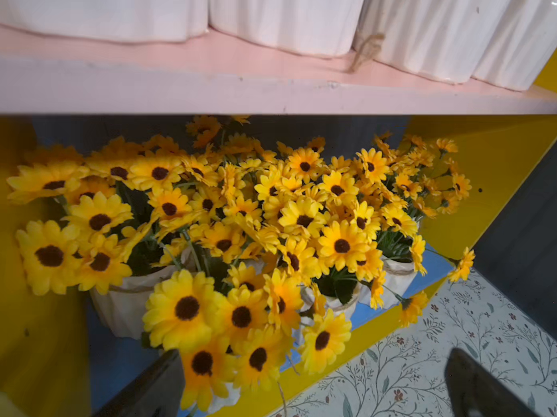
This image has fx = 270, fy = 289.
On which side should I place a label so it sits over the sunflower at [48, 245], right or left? Left
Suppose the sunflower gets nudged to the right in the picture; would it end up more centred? Yes
